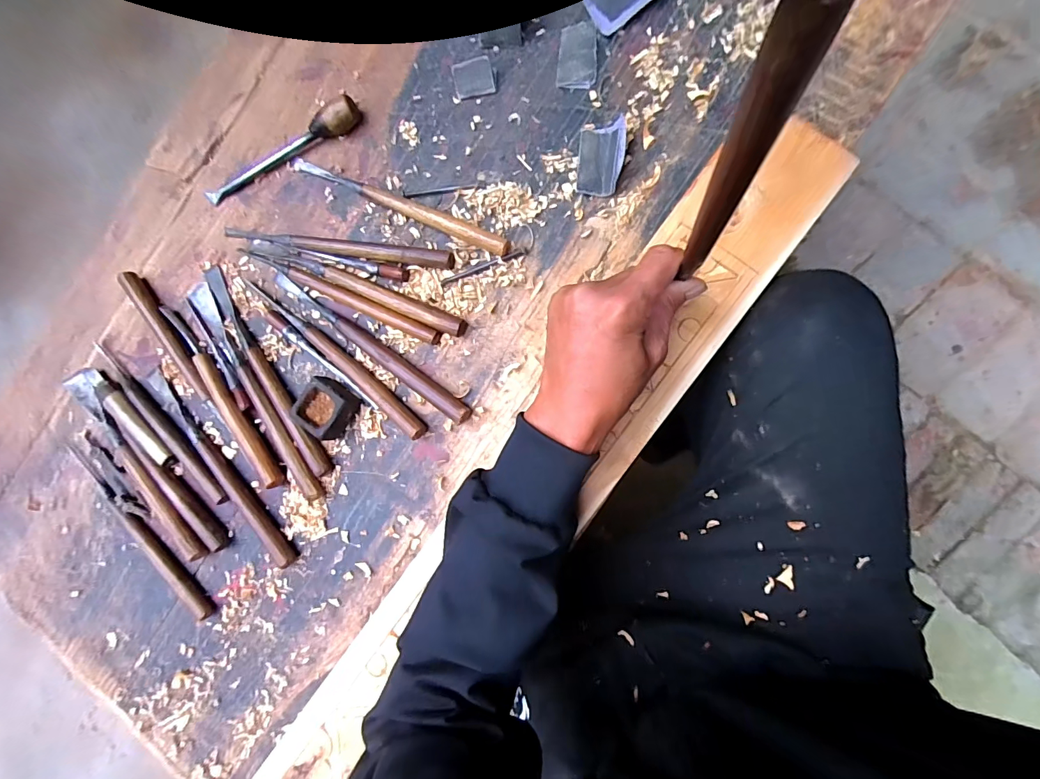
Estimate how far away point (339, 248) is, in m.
0.426
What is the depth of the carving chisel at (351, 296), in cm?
43.6
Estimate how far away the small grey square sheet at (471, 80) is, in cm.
42.3
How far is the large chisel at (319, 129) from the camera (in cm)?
44.5
